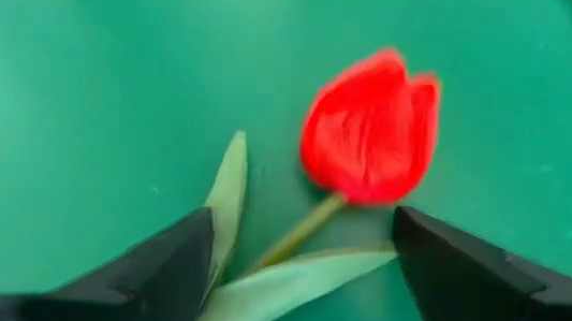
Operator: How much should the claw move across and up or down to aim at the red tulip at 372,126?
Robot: The horizontal and vertical correction to target the red tulip at 372,126 is 2.1 cm right and 2.8 cm up.
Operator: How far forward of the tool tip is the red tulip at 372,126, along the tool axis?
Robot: The axial distance from the jaws to the red tulip at 372,126 is 1.2 cm.
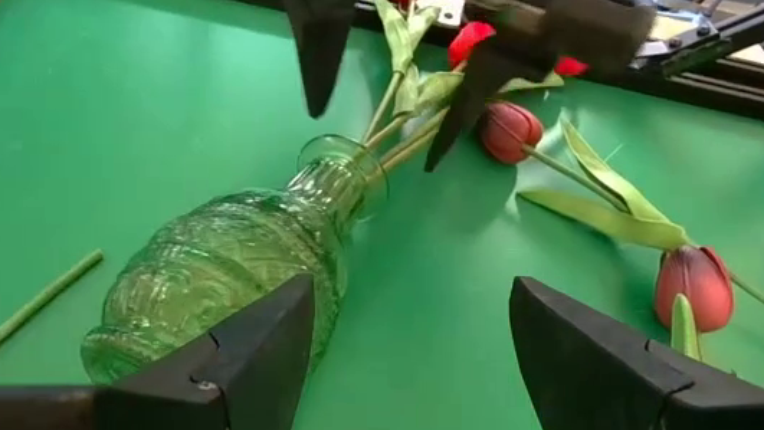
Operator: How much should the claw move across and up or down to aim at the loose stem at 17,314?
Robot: The horizontal and vertical correction to target the loose stem at 17,314 is 15.1 cm left and 4.5 cm down.
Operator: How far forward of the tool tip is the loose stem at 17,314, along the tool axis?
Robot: The axial distance from the jaws to the loose stem at 17,314 is 6.0 cm.
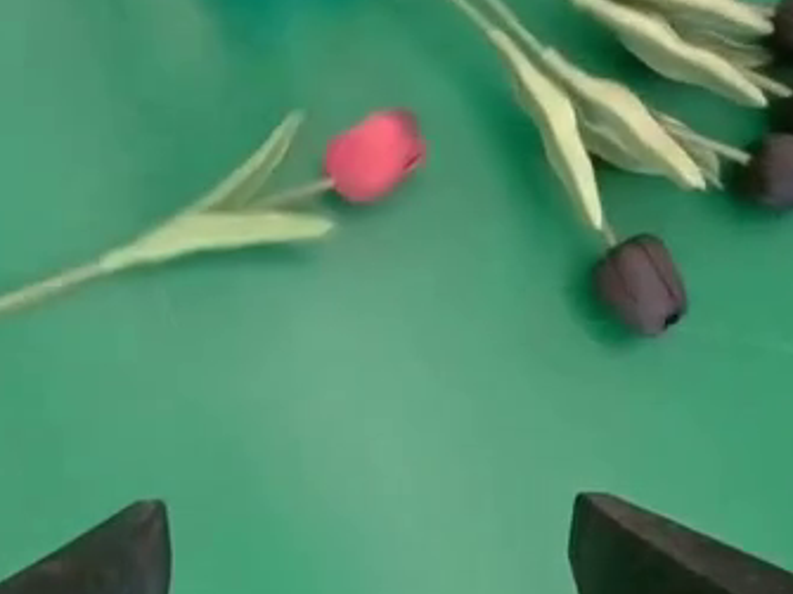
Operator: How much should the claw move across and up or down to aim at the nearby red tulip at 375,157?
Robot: The horizontal and vertical correction to target the nearby red tulip at 375,157 is 2.9 cm right and 3.8 cm up.
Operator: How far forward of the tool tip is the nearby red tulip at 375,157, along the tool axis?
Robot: The axial distance from the jaws to the nearby red tulip at 375,157 is 26.3 cm.
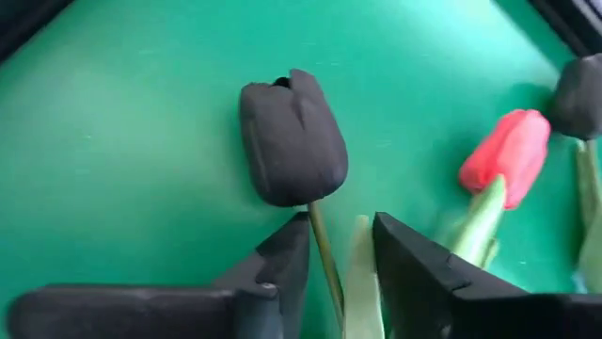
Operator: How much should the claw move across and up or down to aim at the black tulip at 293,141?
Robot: The horizontal and vertical correction to target the black tulip at 293,141 is 1.3 cm left and 3.2 cm up.
